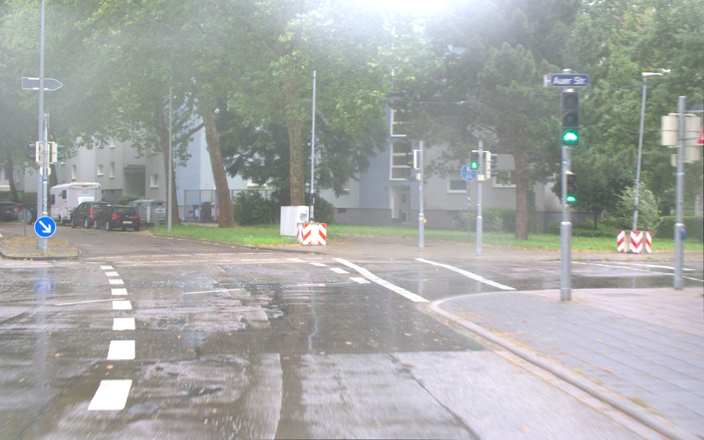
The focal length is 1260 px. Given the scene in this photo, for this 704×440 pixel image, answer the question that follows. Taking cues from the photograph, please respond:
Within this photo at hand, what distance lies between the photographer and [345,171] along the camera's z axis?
71.2 metres

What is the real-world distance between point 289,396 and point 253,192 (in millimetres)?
64012

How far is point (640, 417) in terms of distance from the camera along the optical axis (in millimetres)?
8910

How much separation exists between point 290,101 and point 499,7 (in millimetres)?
10223

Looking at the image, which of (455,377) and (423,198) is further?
(423,198)

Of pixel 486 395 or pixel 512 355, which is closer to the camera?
pixel 486 395

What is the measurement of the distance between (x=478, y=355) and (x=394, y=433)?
4248 mm

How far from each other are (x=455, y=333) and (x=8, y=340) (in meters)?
23.4

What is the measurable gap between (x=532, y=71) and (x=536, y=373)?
32.6m

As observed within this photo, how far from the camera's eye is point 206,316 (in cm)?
1653

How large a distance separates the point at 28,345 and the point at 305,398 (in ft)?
89.0

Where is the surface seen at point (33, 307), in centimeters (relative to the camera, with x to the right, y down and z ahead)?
(-892, 257, 3552)

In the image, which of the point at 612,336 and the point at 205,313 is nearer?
the point at 612,336

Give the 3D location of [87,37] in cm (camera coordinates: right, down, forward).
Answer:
(-1030, -692, 4935)

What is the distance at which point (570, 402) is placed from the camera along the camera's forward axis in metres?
9.67

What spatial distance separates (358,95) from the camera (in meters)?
44.3

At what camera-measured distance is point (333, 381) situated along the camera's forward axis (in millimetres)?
10639

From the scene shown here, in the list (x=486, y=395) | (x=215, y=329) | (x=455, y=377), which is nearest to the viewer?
(x=486, y=395)

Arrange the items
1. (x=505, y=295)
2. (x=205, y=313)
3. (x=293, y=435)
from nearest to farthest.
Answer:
(x=293, y=435) < (x=205, y=313) < (x=505, y=295)

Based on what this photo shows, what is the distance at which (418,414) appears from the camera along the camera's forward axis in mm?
9161

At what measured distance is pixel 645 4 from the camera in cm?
6795

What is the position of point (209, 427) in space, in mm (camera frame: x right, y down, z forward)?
(-948, 1424, 8496)

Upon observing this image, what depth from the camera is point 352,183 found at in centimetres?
7454
